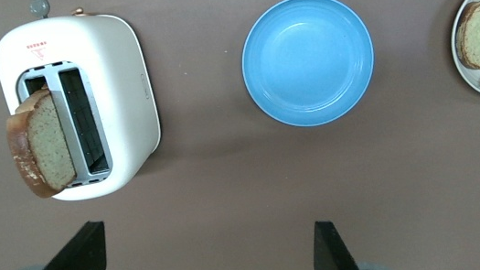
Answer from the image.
### Would the bread slice near (36, 138) get closer to the centre if the camera's view shifted right?
no

### Which way should the gripper move sideways to bump into the bread slice near (36, 138), right or left, from the camera's view?
left

